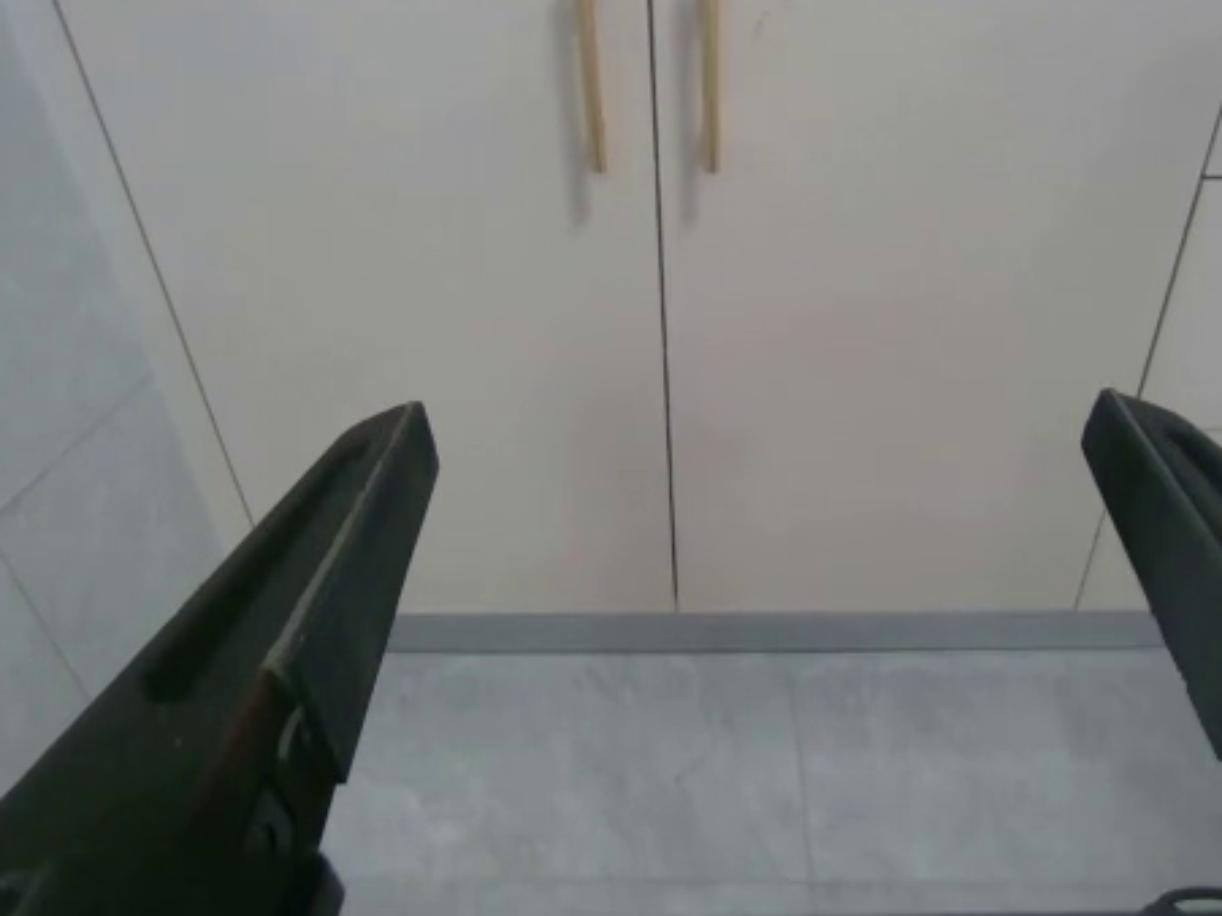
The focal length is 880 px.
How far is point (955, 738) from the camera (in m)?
0.891
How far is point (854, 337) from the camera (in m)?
0.718
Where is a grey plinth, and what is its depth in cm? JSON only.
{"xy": [730, 632], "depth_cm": 96.6}
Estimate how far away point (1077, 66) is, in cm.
60.1
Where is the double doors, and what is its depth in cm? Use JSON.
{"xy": [646, 266], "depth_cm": 68.1}
